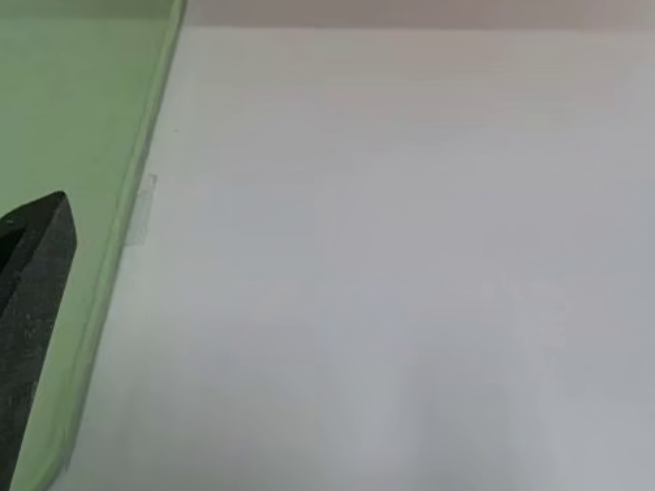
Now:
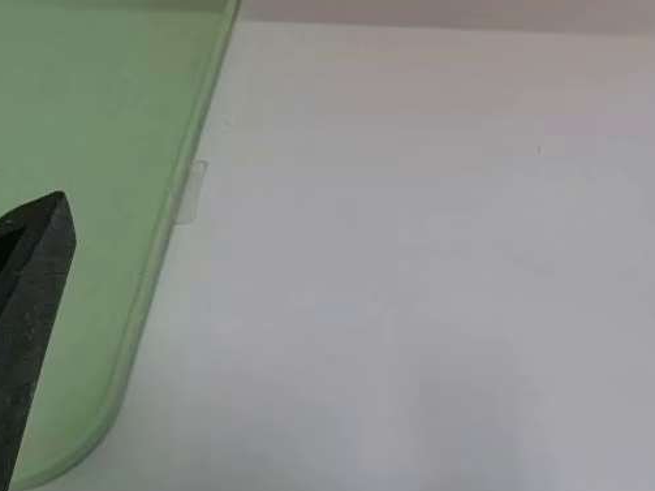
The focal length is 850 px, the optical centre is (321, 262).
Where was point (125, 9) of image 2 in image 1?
[67, 18]
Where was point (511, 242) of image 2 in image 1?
[469, 252]
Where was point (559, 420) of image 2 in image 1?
[522, 436]
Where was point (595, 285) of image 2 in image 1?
[556, 294]
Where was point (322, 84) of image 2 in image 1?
[273, 91]
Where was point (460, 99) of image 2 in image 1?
[414, 103]
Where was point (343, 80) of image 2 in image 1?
[294, 86]
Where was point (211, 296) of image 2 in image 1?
[166, 321]
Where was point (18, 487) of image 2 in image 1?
out of view
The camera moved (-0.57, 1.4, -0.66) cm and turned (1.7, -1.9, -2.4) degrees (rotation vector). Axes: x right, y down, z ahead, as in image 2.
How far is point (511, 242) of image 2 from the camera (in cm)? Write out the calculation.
In image 1: (469, 252)
Lens distortion: small
With the camera's turn undone = (469, 252) rotated by (-1.7, 1.9, 2.4) degrees = (498, 284)
Disparity in y = 284 - 242 = 42 px
Pixels from centre = 284 - 262 = 22 px
Depth = (focal length * move down - pixels from centre * move ahead) / disparity = (850 * 1.4 - 22 * (-0.66)) / 42 = (1190 - (-14.52)) / 42 = 1204.52 / 42 = 28.7 cm
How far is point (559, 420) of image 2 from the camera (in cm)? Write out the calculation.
In image 1: (522, 436)
Lens distortion: small
With the camera's turn undone = (522, 436) rotated by (-1.7, 1.9, 2.4) degrees = (545, 473)
Disparity in y = 473 - 420 = 53 px
Pixels from centre = 473 - 262 = 211 px
Depth = (focal length * move down - pixels from centre * move ahead) / disparity = (850 * 1.4 - 211 * (-0.66)) / 53 = (1190 - (-139.26)) / 53 = 1329.26 / 53 = 25.1 cm
